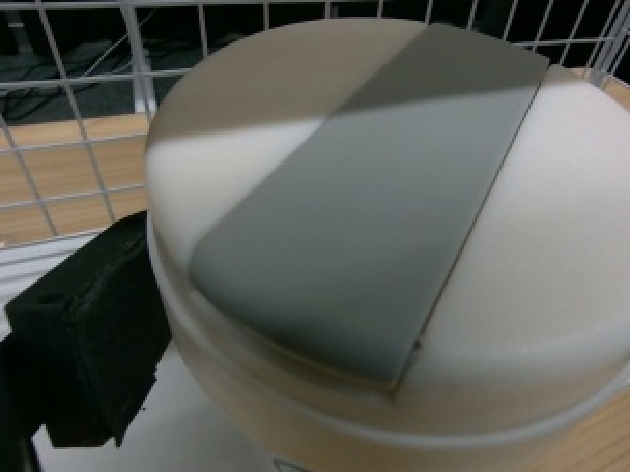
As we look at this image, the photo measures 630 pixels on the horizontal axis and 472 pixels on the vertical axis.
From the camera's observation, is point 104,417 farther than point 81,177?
No

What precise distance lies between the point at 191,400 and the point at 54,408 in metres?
0.10

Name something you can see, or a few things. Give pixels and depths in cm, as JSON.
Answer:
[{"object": "white jar", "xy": [419, 228], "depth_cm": 5.5}]

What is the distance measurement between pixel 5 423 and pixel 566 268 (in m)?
0.07

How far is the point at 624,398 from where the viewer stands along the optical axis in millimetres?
179

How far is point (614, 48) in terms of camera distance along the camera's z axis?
24.1cm

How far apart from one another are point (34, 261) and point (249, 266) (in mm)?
189

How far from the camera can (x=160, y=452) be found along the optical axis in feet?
0.48

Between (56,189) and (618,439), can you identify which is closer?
(618,439)

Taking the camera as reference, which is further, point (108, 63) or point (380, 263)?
point (108, 63)

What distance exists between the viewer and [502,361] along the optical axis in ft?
0.15

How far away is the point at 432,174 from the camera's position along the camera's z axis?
2.38 inches

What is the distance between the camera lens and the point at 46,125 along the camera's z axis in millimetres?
307

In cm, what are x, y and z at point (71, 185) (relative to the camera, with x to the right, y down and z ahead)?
(-13.4, -2.8, 26.1)

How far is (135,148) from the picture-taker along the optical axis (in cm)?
28.5

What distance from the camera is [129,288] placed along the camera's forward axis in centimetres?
7.3

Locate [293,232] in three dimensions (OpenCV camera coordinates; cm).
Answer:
(-0.2, 0.0, 5.4)
